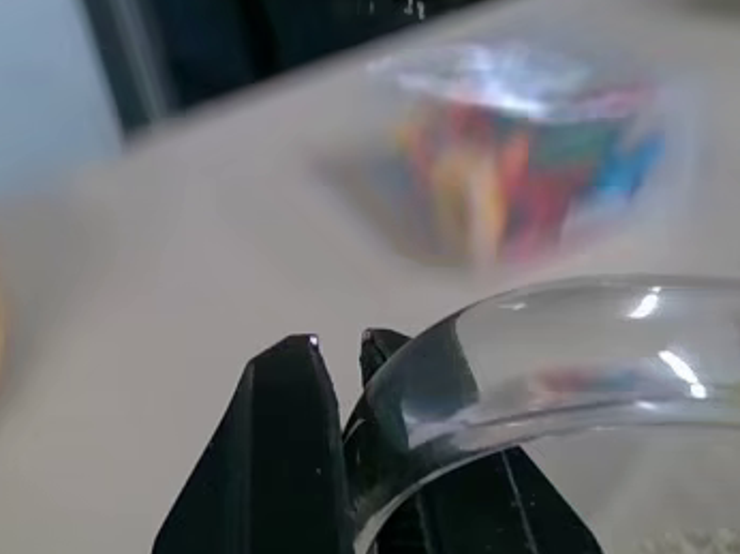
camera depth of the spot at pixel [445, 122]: 0.341 meters.
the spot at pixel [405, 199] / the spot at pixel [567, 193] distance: 0.077 meters.
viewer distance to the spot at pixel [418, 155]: 0.342 meters.
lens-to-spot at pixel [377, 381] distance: 0.079 meters.
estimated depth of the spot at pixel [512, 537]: 0.066 meters.
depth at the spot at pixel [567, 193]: 0.320 meters.
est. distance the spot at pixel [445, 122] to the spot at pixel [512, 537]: 0.287 meters.
